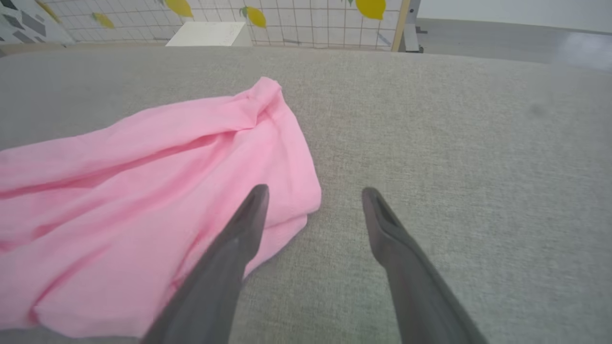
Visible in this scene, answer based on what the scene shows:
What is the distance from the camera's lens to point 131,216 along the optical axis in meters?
0.150

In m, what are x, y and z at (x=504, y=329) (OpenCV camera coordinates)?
(0.100, 0.079, 0.114)

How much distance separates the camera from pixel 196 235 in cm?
14.2

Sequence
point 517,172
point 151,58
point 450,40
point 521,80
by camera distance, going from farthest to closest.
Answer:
point 450,40 > point 151,58 > point 521,80 > point 517,172

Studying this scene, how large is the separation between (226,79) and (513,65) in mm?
291

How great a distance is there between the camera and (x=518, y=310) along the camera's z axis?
0.384ft

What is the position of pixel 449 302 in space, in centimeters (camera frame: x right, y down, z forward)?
(3.6, 3.3, 5.8)

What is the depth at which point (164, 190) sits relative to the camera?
157 millimetres

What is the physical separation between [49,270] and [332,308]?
0.162 meters

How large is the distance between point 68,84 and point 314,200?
325 mm

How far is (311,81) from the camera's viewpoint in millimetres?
229

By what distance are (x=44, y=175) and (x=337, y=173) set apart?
210 mm

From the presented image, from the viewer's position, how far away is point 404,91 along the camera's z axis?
0.690 feet

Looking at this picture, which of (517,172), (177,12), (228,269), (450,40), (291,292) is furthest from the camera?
(450,40)

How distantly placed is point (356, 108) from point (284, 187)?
0.321 feet

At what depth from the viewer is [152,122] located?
17.9cm

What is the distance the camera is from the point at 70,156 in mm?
178

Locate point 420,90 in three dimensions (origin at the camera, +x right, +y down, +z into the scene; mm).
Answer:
(103, -73, 211)

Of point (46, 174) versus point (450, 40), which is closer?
point (46, 174)

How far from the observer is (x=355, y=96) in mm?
210

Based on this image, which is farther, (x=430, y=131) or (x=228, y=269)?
(x=430, y=131)

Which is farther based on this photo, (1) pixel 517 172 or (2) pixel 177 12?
(2) pixel 177 12

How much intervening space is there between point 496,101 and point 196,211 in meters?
0.252
